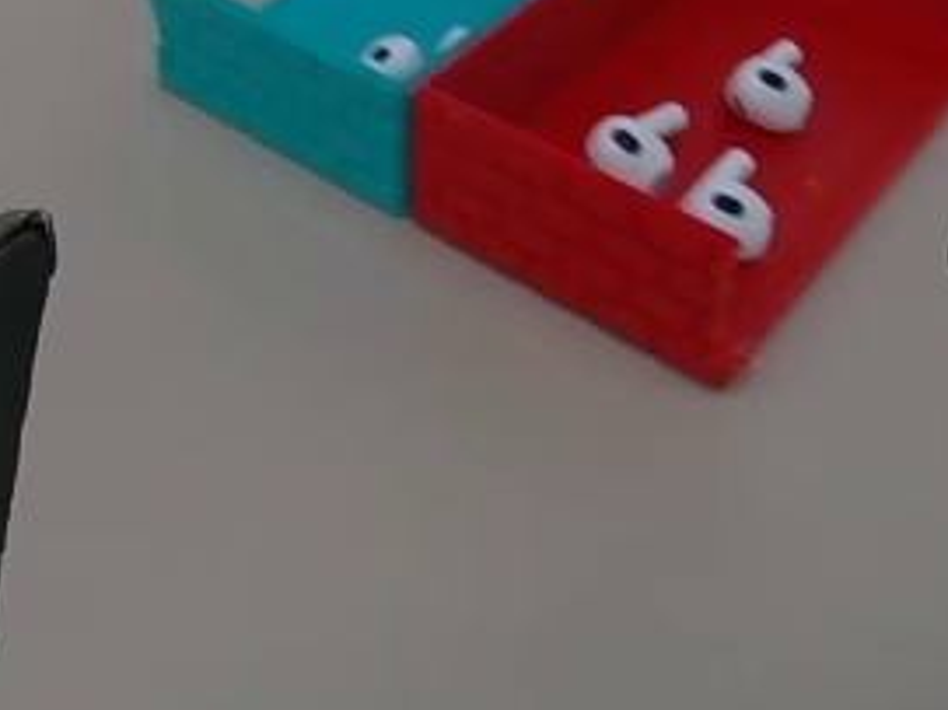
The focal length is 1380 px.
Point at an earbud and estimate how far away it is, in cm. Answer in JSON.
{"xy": [729, 194], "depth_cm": 26.2}
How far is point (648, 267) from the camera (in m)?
0.241
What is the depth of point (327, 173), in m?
0.285
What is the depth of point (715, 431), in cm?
23.8
